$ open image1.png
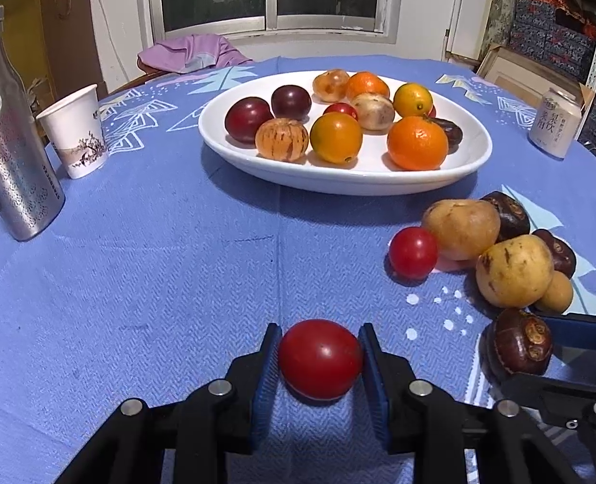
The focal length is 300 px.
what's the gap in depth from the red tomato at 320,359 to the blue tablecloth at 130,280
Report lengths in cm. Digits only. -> 6
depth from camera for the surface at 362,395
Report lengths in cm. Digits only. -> 11
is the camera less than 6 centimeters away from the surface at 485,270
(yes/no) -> no
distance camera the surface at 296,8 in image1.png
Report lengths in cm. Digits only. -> 108
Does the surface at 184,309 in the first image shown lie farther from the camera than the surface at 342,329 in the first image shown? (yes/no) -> yes
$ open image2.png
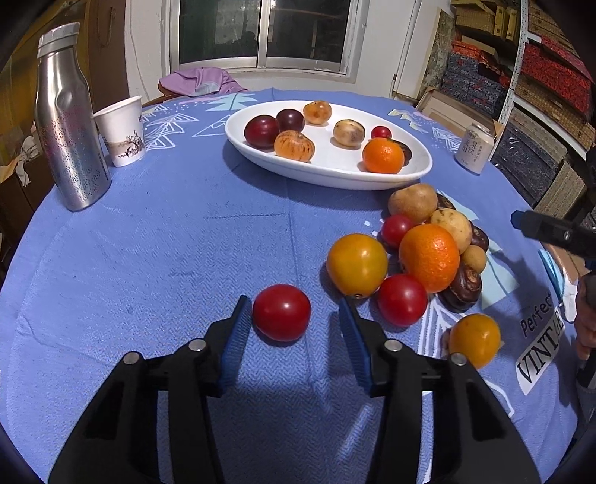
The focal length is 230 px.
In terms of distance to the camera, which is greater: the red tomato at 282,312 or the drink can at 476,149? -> drink can
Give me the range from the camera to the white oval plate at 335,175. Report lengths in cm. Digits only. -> 17
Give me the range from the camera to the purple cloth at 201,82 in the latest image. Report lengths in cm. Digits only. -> 78
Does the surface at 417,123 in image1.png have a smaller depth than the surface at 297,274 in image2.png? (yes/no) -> no
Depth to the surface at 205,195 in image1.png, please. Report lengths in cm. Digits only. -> 20
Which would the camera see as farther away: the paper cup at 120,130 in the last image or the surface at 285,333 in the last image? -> paper cup at 120,130 in the last image
